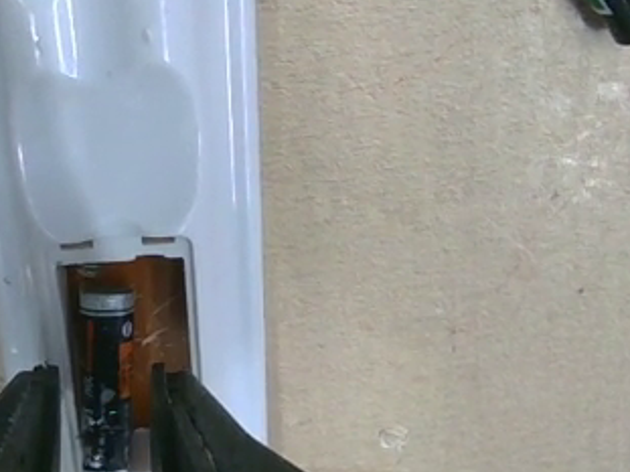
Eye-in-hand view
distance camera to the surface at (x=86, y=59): 12.7 cm
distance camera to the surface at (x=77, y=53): 12.6 cm
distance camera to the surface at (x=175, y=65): 13.0 cm
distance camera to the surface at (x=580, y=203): 17.8 cm
